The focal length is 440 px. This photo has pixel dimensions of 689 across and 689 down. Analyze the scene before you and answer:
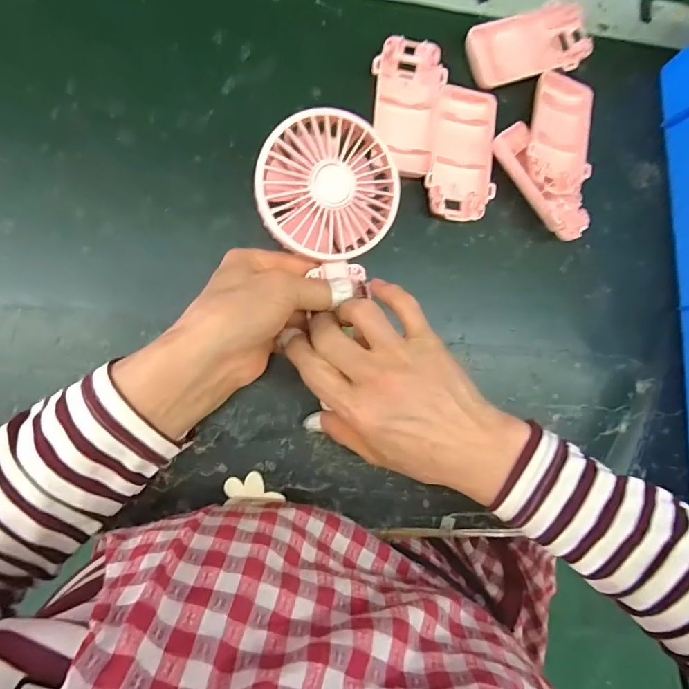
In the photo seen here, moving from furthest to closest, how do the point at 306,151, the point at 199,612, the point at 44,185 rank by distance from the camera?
the point at 44,185, the point at 306,151, the point at 199,612

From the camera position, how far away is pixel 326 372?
25.8 cm

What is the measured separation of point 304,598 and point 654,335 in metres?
0.333

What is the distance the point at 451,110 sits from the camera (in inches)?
12.93

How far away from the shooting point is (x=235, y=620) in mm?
177

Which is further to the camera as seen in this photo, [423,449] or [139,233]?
[139,233]

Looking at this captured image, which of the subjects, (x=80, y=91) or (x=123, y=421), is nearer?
(x=123, y=421)

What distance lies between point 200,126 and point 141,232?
8.4 cm

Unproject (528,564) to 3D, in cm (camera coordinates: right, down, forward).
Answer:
(15.8, 19.0, 38.0)

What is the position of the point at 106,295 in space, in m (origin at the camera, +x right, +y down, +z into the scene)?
(-0.159, -0.033, 0.295)

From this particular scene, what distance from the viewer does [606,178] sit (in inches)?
14.08

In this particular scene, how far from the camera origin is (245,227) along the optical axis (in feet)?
1.031

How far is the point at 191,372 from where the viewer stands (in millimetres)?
229

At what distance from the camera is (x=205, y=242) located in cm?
30.7

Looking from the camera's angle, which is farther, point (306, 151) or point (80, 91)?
point (80, 91)

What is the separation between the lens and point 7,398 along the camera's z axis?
0.939 ft

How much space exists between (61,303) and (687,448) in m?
0.482

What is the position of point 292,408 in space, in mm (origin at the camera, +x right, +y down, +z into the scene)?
(-37, 46, 314)

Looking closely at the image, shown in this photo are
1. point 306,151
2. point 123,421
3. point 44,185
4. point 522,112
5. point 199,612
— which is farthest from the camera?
point 522,112

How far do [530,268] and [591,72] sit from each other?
6.65 inches

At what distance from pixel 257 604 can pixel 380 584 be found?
0.240 feet

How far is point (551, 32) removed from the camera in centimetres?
34.6

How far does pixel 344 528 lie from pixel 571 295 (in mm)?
249
